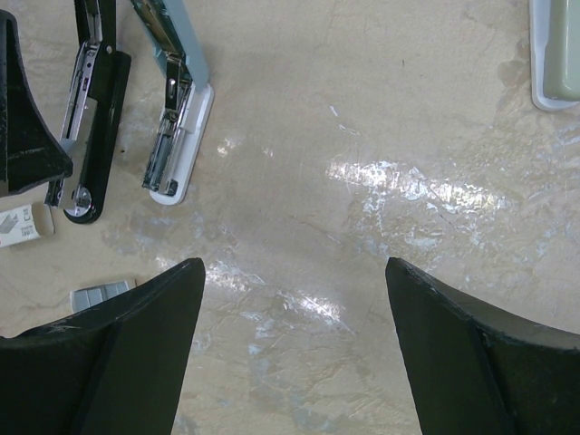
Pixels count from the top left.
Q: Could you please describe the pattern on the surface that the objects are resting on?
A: The surface has a mottled beige pattern with irregular, stone-like veining.
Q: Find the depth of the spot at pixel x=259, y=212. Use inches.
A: Roughly 11.3 in from the viewpoint.
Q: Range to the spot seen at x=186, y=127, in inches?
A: Maybe 10.7 in.
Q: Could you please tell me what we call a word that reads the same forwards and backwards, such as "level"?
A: A word that reads the same forwards and backwards is called a palindrome.
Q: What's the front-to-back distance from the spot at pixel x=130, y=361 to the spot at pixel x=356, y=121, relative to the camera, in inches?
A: It's 7.4 in deeper.
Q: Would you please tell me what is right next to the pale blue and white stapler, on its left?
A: A black stapler
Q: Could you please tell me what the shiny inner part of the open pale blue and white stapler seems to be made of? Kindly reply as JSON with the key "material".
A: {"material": "metal"}
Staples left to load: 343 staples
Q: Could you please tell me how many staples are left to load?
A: 343 staples
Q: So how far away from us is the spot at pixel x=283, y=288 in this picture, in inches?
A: It's roughly 11.2 in from the lens.
